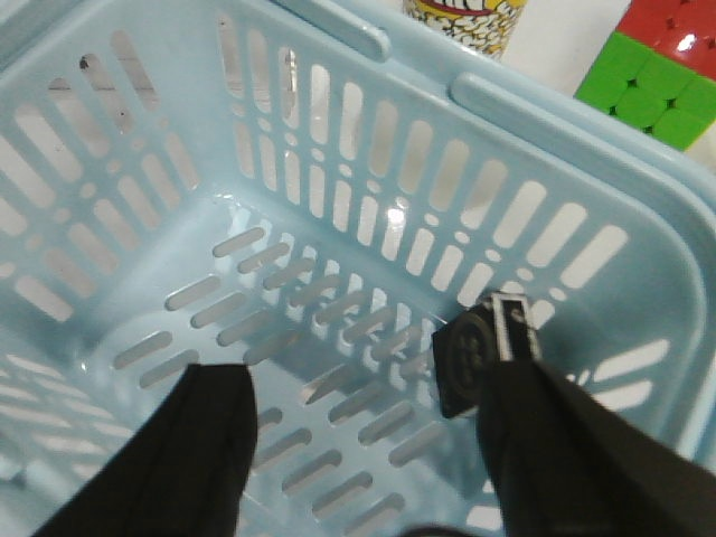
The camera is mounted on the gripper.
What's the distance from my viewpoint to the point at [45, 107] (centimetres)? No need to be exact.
25
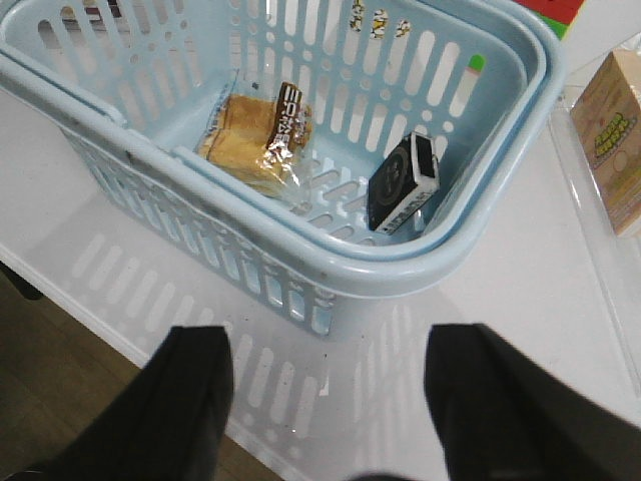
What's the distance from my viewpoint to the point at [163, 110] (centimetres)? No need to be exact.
45
